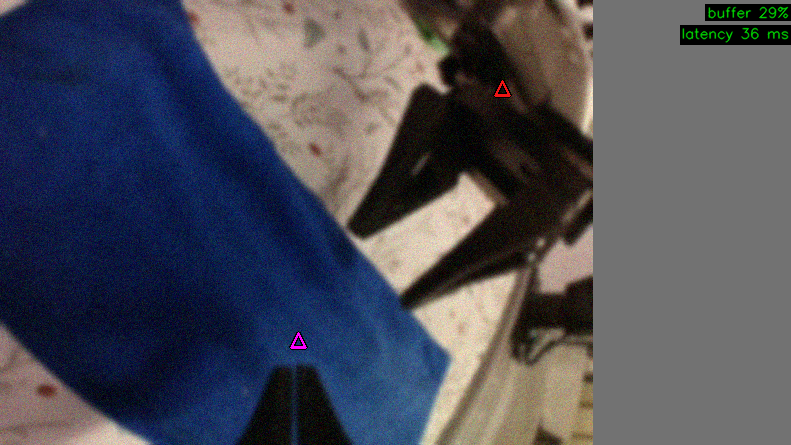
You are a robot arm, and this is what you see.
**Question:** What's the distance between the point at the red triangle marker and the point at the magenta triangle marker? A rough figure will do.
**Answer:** Approximately 15 centimetres

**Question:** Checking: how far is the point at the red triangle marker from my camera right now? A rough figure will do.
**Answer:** Approximately 11 centimetres

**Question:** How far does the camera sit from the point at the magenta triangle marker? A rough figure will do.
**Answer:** Approximately 14 centimetres

